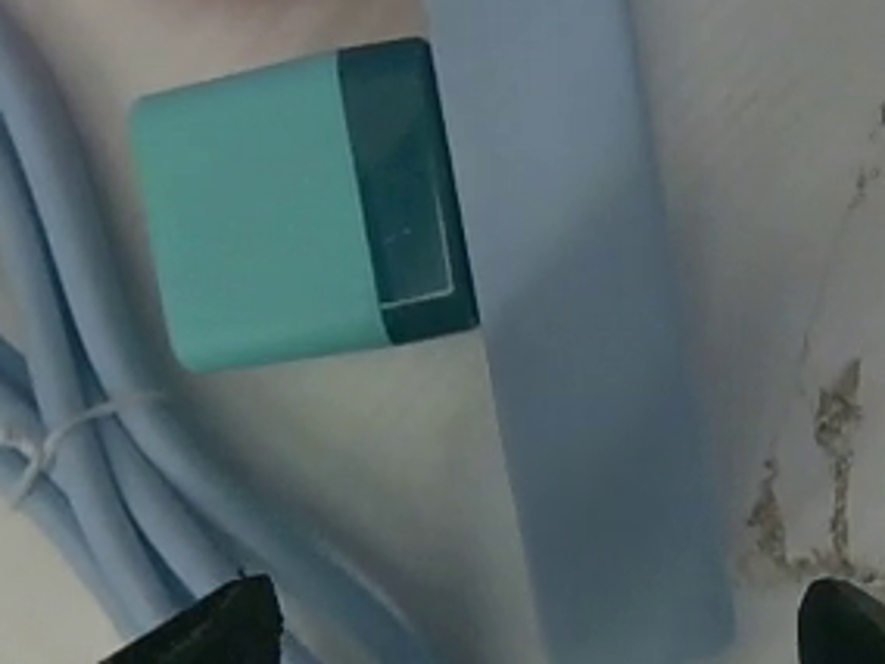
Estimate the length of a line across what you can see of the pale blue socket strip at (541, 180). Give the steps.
Physical size ≈ 2.5 cm
Opposite edges: (462, 194), (652, 162)
Size in pixels = √((652 - 462)² + (194 - 162)²) = 193 px
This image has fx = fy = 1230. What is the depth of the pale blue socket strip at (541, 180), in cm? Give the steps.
Distance = focal length · physical size / size in pixels = 1230 · 2.5 / 193 = 15.9 cm
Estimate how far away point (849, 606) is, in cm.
13.5
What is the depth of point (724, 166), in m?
0.200
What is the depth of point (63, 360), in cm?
19.3
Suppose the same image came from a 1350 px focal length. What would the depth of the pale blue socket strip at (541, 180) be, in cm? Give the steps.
Distance = focal length · physical size / size in pixels = 1350 · 2.5 / 193 = 17.5 cm
